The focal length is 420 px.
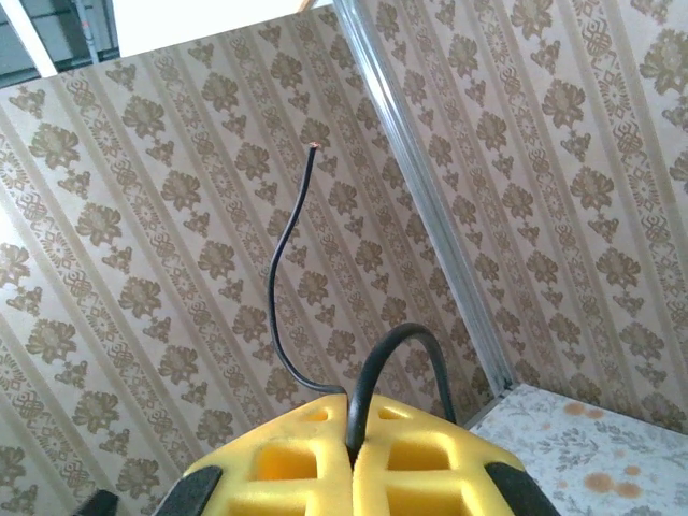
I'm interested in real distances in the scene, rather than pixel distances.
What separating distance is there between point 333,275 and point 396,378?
0.271 metres

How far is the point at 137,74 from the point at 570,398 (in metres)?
1.015

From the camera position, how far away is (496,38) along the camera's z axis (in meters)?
0.642

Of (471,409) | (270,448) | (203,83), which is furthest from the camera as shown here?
(471,409)

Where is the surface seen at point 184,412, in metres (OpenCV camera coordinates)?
(-0.285, 0.271, 0.731)

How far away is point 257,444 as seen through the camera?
0.232ft

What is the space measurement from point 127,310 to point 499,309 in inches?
29.45

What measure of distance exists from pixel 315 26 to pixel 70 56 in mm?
3191

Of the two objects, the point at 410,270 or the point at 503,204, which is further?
the point at 410,270

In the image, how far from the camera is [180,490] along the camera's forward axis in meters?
0.060

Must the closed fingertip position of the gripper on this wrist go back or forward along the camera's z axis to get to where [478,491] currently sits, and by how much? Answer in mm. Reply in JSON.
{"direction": "back", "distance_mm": 35}

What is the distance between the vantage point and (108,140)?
0.681 meters

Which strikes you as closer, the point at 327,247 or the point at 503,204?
the point at 503,204

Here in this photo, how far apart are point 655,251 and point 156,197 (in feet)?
2.562

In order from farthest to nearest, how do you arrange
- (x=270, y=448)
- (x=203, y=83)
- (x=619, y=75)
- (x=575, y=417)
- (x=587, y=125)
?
(x=575, y=417)
(x=203, y=83)
(x=587, y=125)
(x=619, y=75)
(x=270, y=448)

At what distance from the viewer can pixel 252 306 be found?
2.570 ft

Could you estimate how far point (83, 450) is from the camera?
2.184 ft

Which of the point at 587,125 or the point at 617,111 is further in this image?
the point at 587,125

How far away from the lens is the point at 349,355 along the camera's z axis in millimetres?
867

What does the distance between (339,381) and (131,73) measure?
0.676 metres

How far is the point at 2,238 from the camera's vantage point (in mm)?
622

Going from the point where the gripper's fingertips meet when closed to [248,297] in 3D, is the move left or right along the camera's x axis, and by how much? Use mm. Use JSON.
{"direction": "left", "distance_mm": 184}

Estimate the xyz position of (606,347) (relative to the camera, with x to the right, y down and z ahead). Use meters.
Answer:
(0.462, 0.160, 0.740)

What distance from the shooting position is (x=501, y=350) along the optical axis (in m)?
0.997

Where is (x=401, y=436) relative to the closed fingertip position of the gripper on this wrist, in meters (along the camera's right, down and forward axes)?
(0.008, -0.005, -0.021)

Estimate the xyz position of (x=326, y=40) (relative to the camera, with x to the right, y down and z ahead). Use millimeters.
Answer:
(-42, -441, 848)

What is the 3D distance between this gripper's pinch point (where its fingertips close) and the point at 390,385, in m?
0.854
